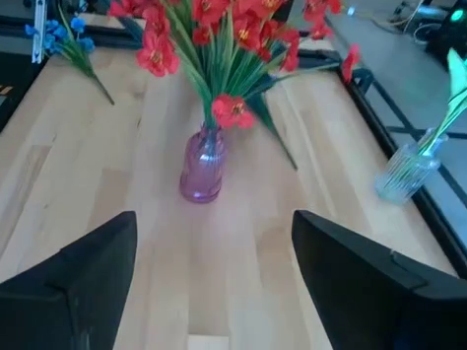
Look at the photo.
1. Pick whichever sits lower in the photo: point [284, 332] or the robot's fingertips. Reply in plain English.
Point [284, 332] is lower in the photo.
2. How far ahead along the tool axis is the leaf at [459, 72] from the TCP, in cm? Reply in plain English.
Looks like 28.5 cm.
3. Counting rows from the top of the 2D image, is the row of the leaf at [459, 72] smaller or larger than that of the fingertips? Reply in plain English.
The row number is smaller for the leaf at [459, 72].
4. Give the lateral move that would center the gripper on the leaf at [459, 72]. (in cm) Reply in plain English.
About 30.2 cm right, I think.
